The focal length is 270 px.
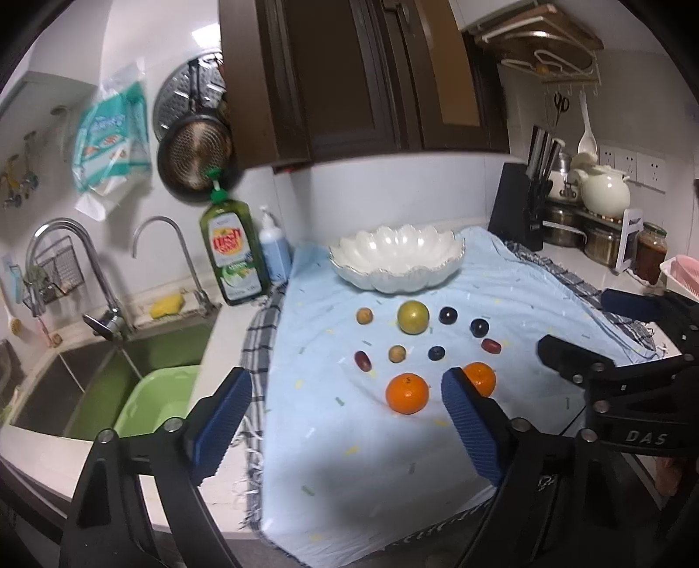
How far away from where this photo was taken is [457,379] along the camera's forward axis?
10.0 cm

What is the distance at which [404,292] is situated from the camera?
501 mm

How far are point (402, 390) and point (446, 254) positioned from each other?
1.282 feet

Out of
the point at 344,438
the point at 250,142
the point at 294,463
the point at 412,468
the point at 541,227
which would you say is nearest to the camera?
the point at 412,468

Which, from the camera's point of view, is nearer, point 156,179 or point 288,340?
point 288,340

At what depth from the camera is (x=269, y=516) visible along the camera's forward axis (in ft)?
0.60

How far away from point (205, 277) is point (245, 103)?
48.5 centimetres

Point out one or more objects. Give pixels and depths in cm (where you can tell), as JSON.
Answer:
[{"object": "green dish soap bottle", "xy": [233, 254], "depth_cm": 51.4}, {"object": "green basin", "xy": [157, 406], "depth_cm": 53.9}, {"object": "sink", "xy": [109, 380]}, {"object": "knife block", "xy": [522, 210], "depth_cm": 54.4}, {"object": "green round fruit", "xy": [413, 317], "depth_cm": 37.9}, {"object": "light blue cloth", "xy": [393, 450], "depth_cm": 23.4}]

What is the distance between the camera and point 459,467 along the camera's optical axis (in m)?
0.20

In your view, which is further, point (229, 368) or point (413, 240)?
point (413, 240)

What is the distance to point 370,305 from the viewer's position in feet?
1.58

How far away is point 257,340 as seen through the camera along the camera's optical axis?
0.44m

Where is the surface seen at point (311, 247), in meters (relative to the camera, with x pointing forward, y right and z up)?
(0.646, -0.085, 0.122)

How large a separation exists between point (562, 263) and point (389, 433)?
621mm

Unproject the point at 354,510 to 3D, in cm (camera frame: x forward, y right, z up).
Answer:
(18.4, 0.7, -19.0)

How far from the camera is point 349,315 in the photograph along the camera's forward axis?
0.46 meters

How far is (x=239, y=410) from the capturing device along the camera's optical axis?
9.2cm

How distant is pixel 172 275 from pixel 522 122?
1158 millimetres
